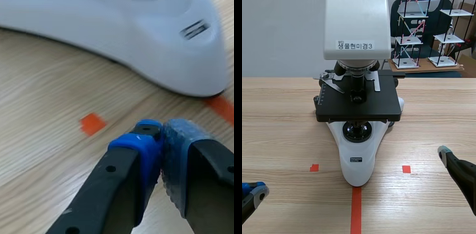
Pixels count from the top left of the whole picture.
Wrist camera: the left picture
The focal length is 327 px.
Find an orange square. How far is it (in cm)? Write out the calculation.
Pixel: (91, 123)
Endpoints: (81, 130), (100, 117)
Size in the image = √((100 − 81)² + (130 − 117)²) = 23 px
Physical size ≈ 2.0 cm
Distance = focal length × physical size / size in the image = 327 × 2.0 / 23 = 28.4 cm
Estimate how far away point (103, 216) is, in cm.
7.5
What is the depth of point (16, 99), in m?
0.291
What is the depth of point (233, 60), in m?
0.324
